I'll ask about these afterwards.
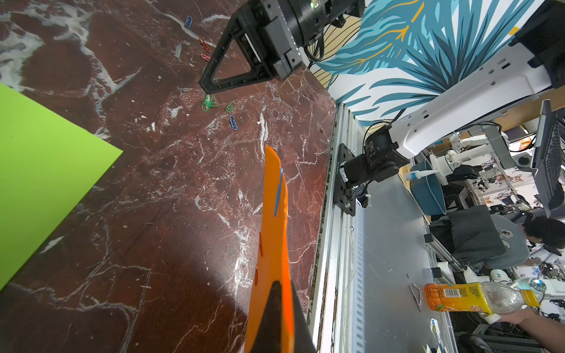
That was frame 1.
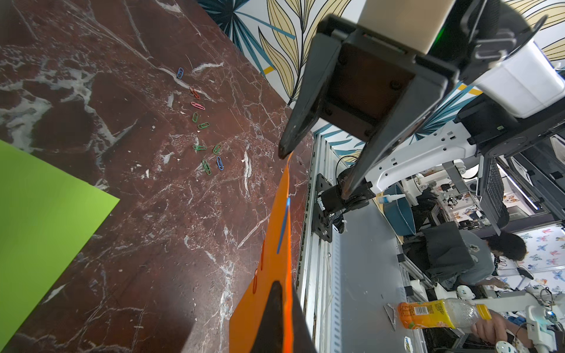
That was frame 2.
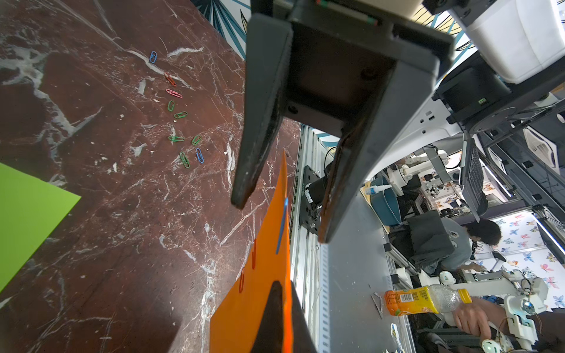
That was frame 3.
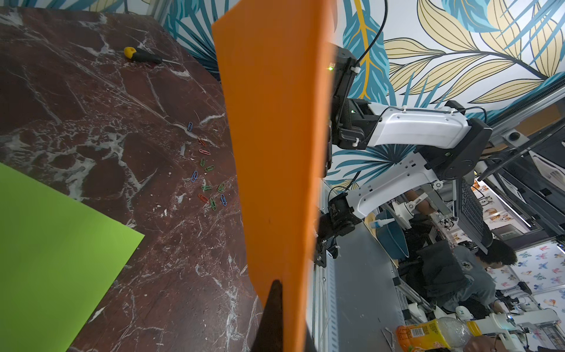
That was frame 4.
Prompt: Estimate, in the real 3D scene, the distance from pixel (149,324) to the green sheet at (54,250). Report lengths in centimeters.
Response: 14 centimeters

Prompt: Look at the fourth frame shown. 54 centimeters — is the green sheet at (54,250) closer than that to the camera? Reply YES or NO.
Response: YES

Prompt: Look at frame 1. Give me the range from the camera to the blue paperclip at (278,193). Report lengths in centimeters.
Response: 12 centimeters

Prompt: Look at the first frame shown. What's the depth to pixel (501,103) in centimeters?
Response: 30 centimeters

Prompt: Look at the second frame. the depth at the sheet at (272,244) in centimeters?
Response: 9 centimeters

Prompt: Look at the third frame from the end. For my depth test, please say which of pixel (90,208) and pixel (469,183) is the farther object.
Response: Pixel (469,183)

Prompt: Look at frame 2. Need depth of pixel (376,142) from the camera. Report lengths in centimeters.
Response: 12 centimeters

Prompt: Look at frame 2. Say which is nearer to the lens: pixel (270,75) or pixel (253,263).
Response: Pixel (253,263)

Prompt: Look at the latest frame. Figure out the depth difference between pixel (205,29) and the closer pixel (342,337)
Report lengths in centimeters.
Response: 19 centimeters

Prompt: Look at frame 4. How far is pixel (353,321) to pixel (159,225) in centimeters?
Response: 52 centimeters

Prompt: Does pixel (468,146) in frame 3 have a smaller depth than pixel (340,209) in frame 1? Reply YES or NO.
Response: NO

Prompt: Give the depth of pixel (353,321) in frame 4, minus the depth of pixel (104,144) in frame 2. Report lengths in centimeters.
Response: 26 centimeters

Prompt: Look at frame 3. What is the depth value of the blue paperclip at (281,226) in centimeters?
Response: 9 centimeters

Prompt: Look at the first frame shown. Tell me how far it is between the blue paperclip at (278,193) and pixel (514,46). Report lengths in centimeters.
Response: 40 centimeters

